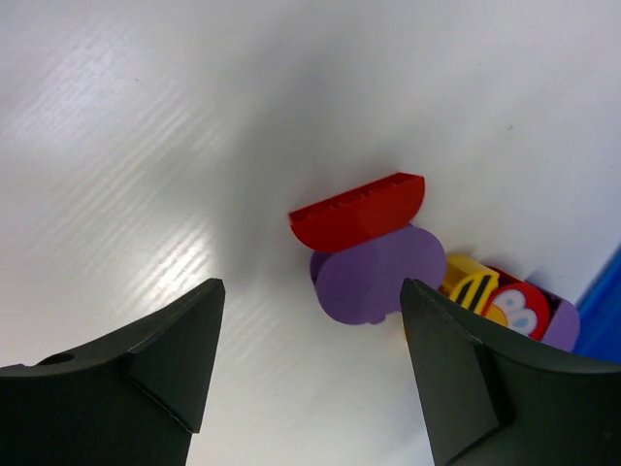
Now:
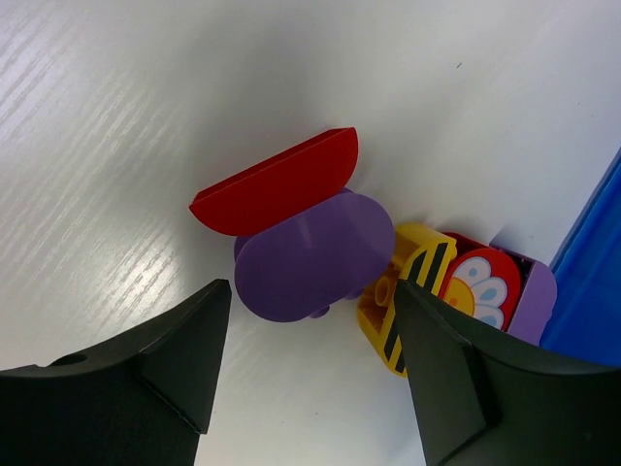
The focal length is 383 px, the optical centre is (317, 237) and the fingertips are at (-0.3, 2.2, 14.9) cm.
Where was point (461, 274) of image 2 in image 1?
[499, 302]
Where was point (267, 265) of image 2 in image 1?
[344, 278]
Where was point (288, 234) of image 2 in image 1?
[363, 255]
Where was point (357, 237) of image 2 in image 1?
[417, 262]
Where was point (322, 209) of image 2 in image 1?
[390, 237]
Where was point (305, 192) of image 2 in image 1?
[379, 223]
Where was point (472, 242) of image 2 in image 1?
[510, 277]
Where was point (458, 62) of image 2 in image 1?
[509, 125]
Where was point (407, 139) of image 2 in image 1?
[462, 187]
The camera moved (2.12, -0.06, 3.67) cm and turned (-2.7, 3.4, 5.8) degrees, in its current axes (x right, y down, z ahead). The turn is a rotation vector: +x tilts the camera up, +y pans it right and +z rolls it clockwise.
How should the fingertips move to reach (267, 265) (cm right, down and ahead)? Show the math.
Match in image 1: (344, 278)
Lens distortion: small
Without the rotation = (344, 278) rotated by (2.7, -3.4, -5.8) degrees = (324, 258)
Parallax in x = 324 − 267 = 57 px
Pixels from centre = 324 − 317 = 7 px
Depth = (focal length × move right − pixels from centre × move ahead) ÷ parallax = (383 × 2.12 − 7 × 3.67) ÷ 57 = (811.96 − 25.69) ÷ 57 = 786.27 ÷ 57 = 13.8 cm
Right of the camera = (x − centre x) × depth ÷ focal length = (267 − 317) × 13.8 ÷ 383 = -1.8 cm
Down from the camera = (y − centre y) × depth ÷ focal length = (265 − 237) × 13.8 ÷ 383 = 1.0 cm
Offset = (right, down, depth) − fingertips = (-1.8, 1.0, 13.8) − (-0.3, 2.2, 14.9) = (-1.5, -1.2, -1.1) cm
If I closed now, would that point be between the fingertips? maybe
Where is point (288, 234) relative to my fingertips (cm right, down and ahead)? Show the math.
Match in image 1: (363, 255)
Lens distortion: small
Without the rotation = (363, 255) rotated by (2.7, -3.4, -5.8) degrees = (341, 233)
Parallax in x = 341 − 288 = 53 px
Pixels from centre = 341 − 317 = 24 px
Depth = (focal length × move right − pixels from centre × move ahead) ÷ parallax = (383 × 2.12 − 24 × 3.67) ÷ 53 = (811.96 − 88.08) ÷ 53 = 723.88 ÷ 53 = 13.7 cm
Right of the camera = (x − centre x) × depth ÷ focal length = (288 − 317) × 13.7 ÷ 383 = -1.0 cm
Down from the camera = (y − centre y) × depth ÷ focal length = (234 − 237) × 13.7 ÷ 383 = -0.1 cm
Offset = (right, down, depth) − fingertips = (-1.0, -0.1, 13.7) − (-0.3, 2.2, 14.9) = (-0.7, -2.3, -1.2) cm
If I closed now, would that point be between the fingertips? no
